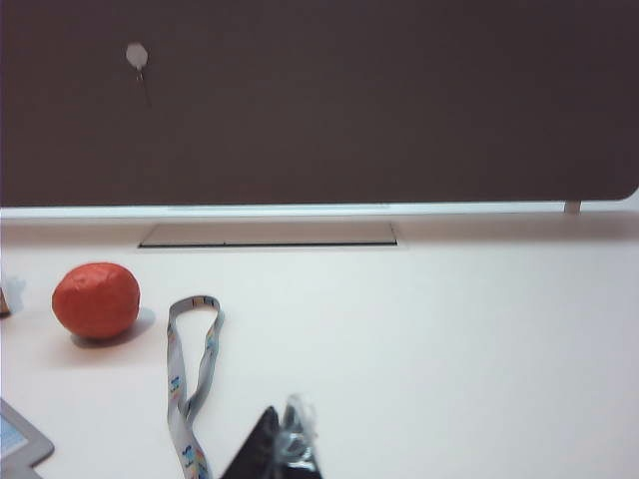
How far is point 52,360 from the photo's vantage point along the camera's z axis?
407 mm

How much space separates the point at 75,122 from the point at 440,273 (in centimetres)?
58.0

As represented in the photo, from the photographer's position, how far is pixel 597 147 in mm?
702

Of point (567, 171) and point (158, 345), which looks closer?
point (158, 345)

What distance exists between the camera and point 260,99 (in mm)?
676

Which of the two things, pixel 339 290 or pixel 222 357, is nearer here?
pixel 222 357

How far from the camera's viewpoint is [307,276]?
0.555m

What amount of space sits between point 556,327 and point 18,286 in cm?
59.6

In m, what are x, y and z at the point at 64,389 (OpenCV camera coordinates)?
(-0.212, 0.123, 0.371)

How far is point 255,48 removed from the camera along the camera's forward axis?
647 millimetres

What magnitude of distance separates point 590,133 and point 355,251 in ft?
1.341

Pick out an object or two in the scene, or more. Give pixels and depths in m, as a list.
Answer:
- ID card [19,438]: 0.317 m
- lanyard [190,368]: 0.390 m

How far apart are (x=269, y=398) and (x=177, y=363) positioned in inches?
3.62

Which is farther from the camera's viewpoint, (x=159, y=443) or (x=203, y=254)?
(x=203, y=254)

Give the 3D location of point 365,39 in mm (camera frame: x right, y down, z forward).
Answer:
(57, -279, 640)

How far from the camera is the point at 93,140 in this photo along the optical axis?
27.63 inches

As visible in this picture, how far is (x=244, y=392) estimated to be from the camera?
1.197ft

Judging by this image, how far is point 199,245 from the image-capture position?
65.2 centimetres
